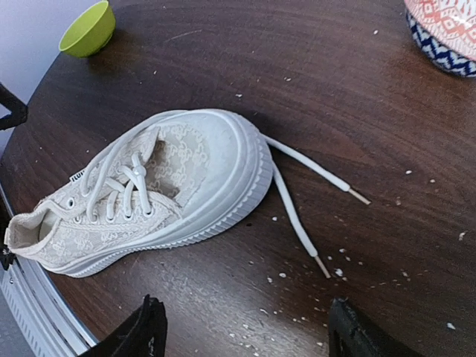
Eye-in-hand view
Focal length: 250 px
In Hebrew reading order, which of the shoe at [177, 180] or the sole would be read last? The shoe
Suppose the sole stays put and the shoe is blown toward it. Would the shoe drift to the right in the photo? Yes
